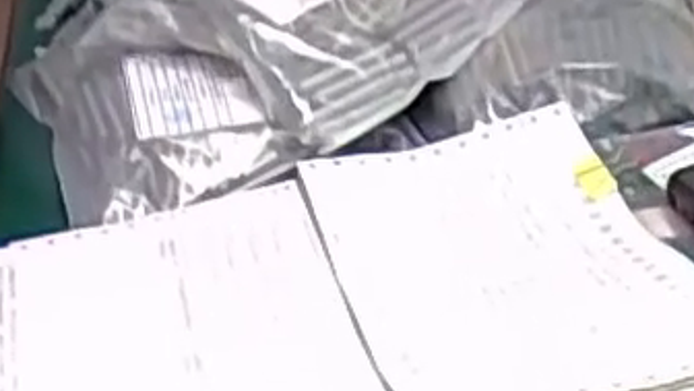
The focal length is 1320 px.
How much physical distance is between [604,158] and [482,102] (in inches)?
2.71

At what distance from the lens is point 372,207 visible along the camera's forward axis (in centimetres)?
63.0

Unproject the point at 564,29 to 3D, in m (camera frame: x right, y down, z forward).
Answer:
(0.121, -0.092, 0.736)

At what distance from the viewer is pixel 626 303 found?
535 millimetres

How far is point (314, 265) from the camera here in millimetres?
593

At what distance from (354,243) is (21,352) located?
153 millimetres

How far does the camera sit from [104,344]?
1.856 ft

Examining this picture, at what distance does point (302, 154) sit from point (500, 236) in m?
0.117

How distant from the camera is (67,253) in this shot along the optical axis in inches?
24.93

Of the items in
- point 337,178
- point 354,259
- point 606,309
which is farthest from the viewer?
point 337,178

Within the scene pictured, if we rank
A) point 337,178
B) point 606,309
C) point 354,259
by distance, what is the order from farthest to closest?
point 337,178 → point 354,259 → point 606,309

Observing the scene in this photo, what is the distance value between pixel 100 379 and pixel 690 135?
0.311m

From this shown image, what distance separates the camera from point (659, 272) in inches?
21.61

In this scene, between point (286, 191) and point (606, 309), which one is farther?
point (286, 191)

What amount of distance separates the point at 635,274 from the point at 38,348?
0.255m

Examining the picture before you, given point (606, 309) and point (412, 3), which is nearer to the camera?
point (606, 309)

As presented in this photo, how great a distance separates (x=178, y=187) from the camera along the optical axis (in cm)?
67.5

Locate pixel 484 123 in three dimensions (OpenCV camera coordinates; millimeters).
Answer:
(70, -37, 672)

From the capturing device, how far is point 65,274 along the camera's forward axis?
616mm

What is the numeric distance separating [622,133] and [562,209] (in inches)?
4.01

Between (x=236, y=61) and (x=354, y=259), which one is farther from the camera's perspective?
(x=236, y=61)

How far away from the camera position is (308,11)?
69.5 centimetres

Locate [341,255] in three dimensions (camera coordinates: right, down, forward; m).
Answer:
(-0.002, 0.027, 0.598)
